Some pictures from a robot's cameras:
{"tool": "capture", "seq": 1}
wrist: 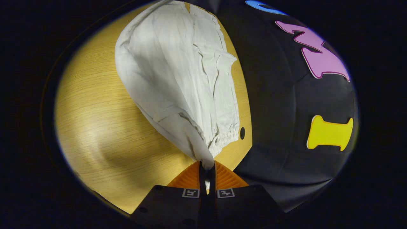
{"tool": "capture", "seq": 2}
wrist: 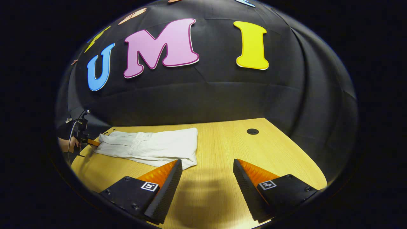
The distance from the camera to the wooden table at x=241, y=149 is 12.3 inches.
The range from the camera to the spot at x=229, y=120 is 20.8 inches.
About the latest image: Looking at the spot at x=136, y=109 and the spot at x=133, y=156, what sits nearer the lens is the spot at x=133, y=156.
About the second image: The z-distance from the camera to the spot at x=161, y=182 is 3.1 inches.
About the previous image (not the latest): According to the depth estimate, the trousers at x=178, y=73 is 6.7 inches from the camera.
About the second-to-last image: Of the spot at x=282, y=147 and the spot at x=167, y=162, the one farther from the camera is the spot at x=282, y=147.
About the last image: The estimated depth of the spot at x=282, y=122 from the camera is 19.1 inches.
